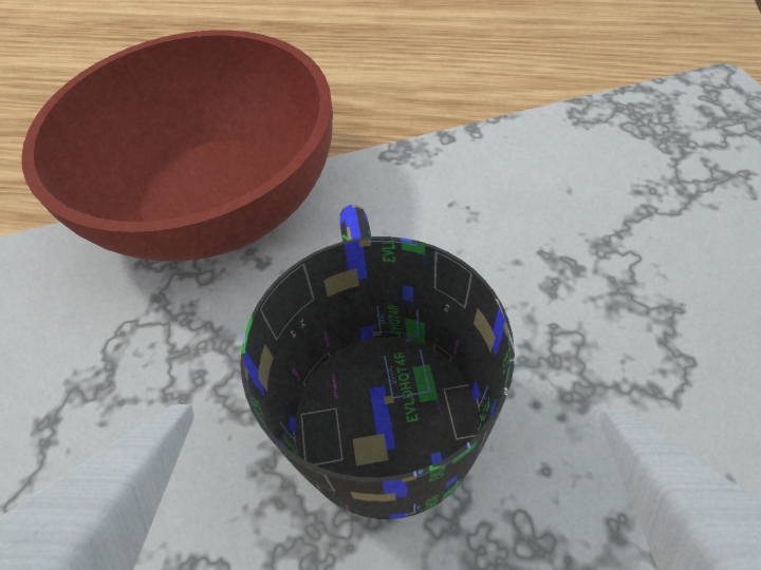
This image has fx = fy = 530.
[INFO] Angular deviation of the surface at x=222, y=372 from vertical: 90 deg
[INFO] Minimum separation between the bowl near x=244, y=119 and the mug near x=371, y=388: 2.4 centimetres
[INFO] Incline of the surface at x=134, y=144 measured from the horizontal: 47 deg
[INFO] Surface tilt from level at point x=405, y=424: 0 deg
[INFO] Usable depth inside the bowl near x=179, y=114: 4.5 centimetres
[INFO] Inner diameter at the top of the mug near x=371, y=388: 7.2 centimetres
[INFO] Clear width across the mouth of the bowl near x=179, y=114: 12.0 centimetres
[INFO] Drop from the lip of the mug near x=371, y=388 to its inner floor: 5.8 centimetres
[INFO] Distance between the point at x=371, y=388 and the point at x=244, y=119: 16.5 centimetres
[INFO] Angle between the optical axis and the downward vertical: 34 deg
